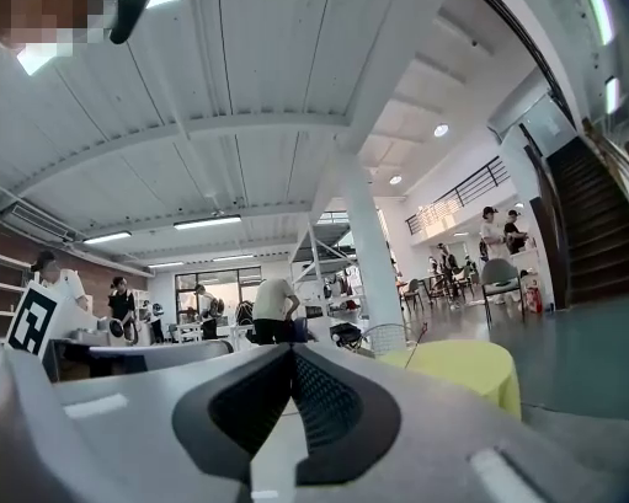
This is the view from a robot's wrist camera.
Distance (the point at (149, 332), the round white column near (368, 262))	6.6 m
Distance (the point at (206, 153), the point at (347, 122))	1.6 m
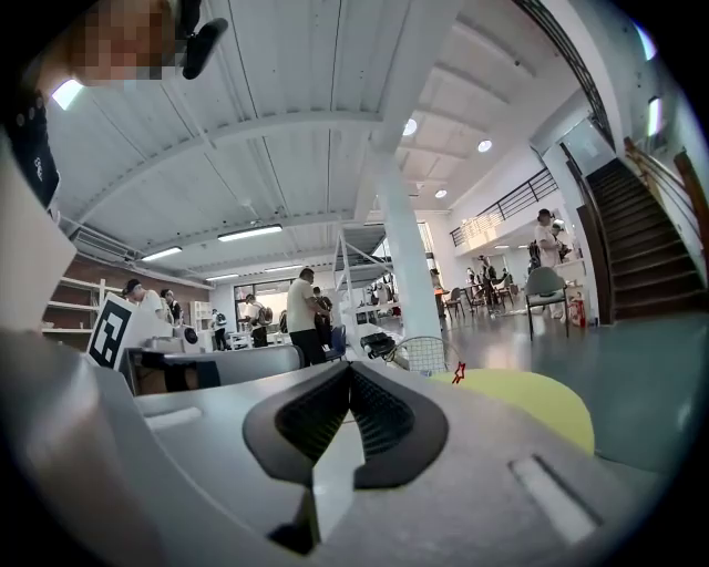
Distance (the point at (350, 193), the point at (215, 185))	2.0 m
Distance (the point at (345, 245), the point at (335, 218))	1.7 m
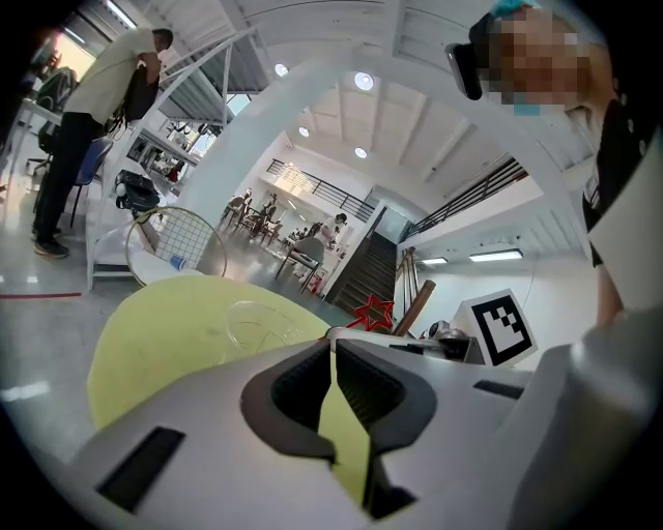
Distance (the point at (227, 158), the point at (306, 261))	1.7 m
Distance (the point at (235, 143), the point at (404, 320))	3.0 m
